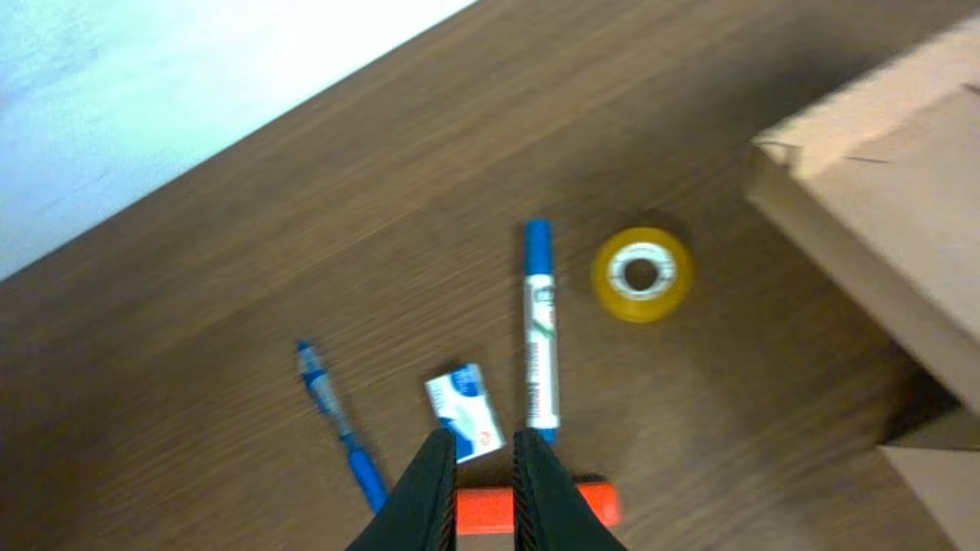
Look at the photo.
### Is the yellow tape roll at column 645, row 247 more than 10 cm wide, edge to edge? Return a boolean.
false

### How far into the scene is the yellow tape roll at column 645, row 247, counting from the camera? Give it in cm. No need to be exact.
I'd estimate 30 cm.

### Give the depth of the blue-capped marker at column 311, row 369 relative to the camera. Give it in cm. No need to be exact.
34 cm, roughly.

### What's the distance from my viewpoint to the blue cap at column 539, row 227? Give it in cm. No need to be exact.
33 cm from the camera.

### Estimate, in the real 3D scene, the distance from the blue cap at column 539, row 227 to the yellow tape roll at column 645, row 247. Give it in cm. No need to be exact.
They're about 7 cm apart.

